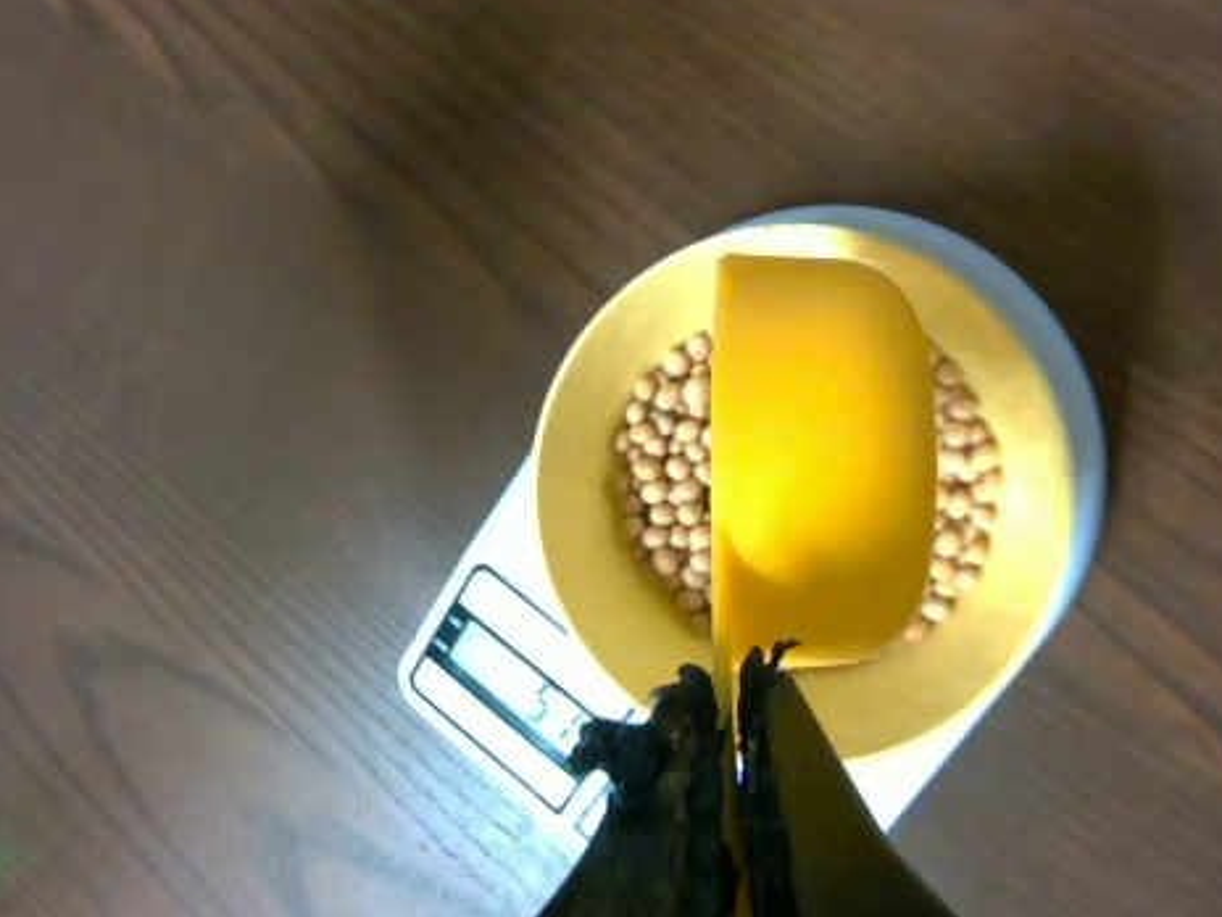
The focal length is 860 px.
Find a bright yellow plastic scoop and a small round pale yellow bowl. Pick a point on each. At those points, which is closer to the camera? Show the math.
Bright yellow plastic scoop: at (820, 375), depth: about 11.7 cm
Small round pale yellow bowl: at (883, 699), depth: about 20.1 cm
Compare the depths: 11.7 < 20.1
Closer: bright yellow plastic scoop
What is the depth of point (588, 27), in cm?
28.1
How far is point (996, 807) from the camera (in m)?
0.260
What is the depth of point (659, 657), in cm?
21.1
